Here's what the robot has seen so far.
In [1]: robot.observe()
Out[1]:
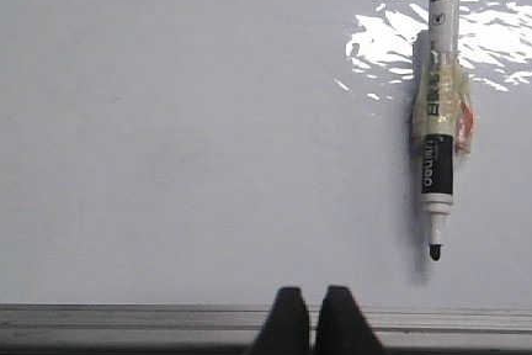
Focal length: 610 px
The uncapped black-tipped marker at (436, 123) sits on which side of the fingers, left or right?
I'd say right.

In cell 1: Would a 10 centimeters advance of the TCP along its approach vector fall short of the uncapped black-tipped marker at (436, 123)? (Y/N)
Y

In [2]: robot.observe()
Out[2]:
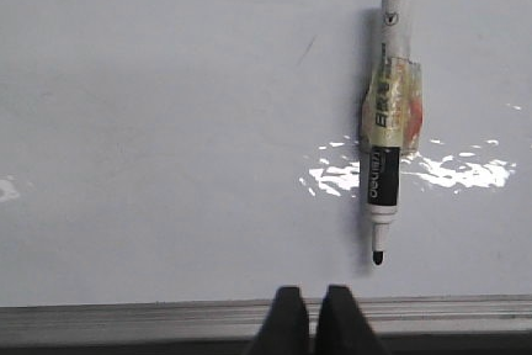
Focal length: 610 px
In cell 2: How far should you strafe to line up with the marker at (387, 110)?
Should be 3.6 centimeters right.

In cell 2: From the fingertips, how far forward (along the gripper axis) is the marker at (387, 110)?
16.5 centimeters along the approach axis.

